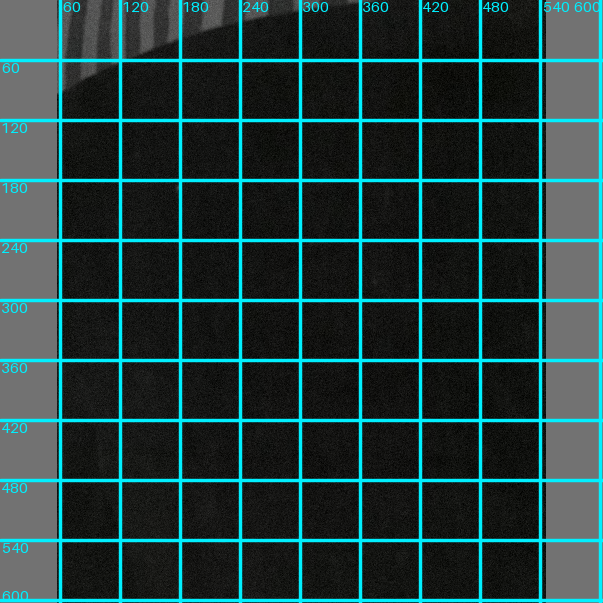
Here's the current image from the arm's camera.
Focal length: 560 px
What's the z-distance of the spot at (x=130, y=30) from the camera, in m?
0.194
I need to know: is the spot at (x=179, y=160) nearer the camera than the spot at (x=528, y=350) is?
no
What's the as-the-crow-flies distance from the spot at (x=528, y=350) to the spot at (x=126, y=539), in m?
0.159
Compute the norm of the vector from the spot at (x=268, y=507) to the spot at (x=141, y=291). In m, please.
0.080
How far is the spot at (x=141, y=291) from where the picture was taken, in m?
0.183
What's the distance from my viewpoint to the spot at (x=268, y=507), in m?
0.162
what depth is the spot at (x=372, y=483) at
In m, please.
0.146
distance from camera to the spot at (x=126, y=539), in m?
0.194
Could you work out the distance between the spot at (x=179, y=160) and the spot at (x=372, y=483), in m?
0.114
